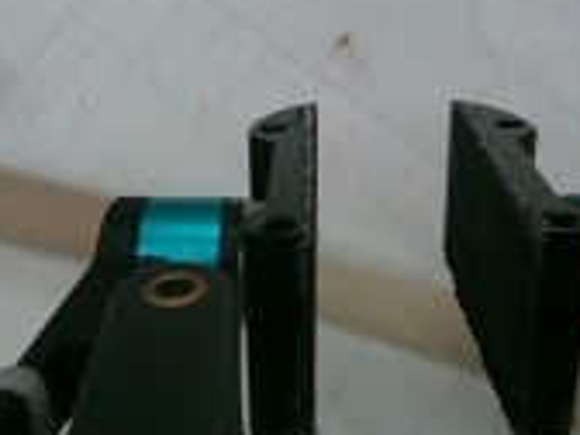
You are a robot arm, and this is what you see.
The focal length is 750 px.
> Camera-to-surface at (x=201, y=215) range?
about 8.5 cm
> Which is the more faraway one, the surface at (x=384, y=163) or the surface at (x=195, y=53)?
the surface at (x=195, y=53)
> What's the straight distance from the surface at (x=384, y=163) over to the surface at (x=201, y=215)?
about 9.5 cm
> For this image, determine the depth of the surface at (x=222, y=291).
about 6.9 cm
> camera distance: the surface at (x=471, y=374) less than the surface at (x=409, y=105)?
yes
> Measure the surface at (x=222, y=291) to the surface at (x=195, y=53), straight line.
about 15.8 cm
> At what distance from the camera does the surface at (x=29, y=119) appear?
about 24.1 cm
